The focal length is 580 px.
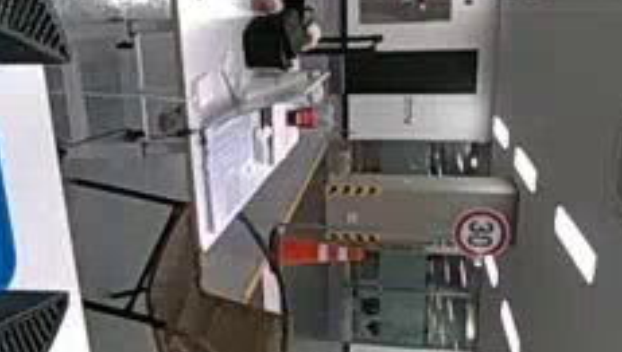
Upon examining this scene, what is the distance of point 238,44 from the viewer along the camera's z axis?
1495 millimetres

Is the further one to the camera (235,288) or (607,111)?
(607,111)

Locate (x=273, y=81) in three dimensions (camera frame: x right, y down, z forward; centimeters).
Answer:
(-11.1, -26.8, 165.9)

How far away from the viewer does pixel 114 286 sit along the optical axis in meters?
2.287

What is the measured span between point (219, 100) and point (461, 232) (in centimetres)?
409.0

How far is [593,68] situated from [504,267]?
4238mm

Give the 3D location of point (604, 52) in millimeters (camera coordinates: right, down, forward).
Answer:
(2429, -1033, 5042)

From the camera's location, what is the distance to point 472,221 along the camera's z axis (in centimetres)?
503.4

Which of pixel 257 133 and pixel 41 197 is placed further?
pixel 257 133

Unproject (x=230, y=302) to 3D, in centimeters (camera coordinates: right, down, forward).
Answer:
(-29.9, 46.3, 210.9)

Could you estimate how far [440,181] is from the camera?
28.086ft

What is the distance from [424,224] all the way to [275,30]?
720.8 centimetres

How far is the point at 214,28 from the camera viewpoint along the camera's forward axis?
51.16 inches

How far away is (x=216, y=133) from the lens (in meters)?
1.274

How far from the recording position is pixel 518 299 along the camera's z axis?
25.786 ft

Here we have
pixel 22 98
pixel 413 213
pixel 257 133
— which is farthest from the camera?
pixel 413 213

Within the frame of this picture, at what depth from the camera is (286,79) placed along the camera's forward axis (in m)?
1.620

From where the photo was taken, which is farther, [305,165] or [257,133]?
[305,165]

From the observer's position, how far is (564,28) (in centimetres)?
622.2

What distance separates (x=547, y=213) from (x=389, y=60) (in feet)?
13.897

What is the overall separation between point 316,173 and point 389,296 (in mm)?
3829

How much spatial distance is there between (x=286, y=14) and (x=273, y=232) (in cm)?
392.7

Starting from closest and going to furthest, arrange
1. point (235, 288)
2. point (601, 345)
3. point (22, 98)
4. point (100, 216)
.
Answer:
point (22, 98)
point (100, 216)
point (235, 288)
point (601, 345)
